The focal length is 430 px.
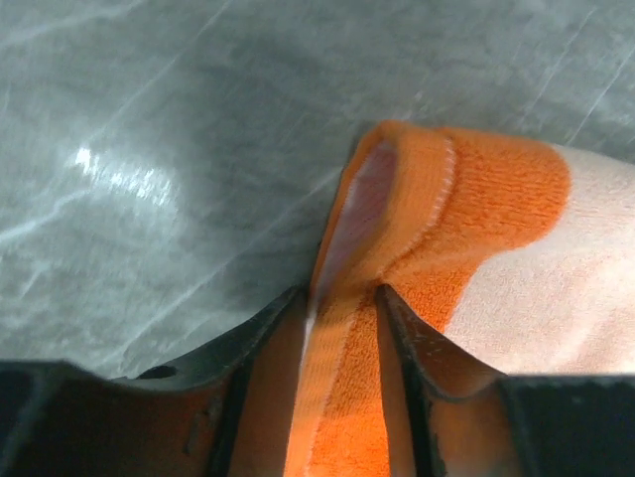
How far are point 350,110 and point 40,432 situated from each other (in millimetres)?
107

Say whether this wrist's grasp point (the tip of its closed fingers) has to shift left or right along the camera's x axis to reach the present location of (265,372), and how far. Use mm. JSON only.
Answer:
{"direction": "left", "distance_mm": 18}

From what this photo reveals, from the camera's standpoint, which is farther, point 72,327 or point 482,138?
point 72,327

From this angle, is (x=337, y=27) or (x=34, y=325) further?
(x=34, y=325)

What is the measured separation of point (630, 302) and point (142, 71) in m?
0.202

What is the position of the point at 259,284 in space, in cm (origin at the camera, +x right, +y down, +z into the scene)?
(-1.9, 1.6, 14.8)

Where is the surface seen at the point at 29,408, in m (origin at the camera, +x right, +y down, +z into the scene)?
(-0.022, 0.013, 0.034)

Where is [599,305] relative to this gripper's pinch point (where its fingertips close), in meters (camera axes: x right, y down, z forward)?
(0.113, 0.010, 0.022)

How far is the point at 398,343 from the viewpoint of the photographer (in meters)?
0.092

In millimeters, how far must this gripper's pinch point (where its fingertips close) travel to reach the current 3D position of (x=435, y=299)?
36

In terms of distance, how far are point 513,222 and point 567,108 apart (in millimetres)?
49

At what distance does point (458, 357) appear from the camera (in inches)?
3.21

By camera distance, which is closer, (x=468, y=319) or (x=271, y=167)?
(x=271, y=167)

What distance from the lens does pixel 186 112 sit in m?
0.116

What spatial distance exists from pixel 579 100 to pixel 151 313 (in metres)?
0.158

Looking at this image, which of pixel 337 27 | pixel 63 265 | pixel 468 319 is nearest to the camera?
pixel 337 27

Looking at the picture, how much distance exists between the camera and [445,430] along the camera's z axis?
47 mm

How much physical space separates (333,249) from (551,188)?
6.7 cm

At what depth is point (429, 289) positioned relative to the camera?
0.488 feet

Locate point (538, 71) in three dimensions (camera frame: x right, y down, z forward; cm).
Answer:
(6.8, -5.2, 12.6)

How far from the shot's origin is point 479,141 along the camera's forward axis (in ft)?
0.374

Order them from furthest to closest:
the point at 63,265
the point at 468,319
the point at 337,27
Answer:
the point at 468,319, the point at 63,265, the point at 337,27

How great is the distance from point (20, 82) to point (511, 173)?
0.123 metres

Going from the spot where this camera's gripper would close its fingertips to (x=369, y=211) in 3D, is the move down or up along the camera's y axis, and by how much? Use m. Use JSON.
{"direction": "up", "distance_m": 0.026}

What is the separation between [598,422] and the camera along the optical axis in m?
0.030

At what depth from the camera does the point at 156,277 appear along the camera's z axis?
0.140 metres

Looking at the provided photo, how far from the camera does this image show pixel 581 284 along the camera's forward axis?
0.536 ft
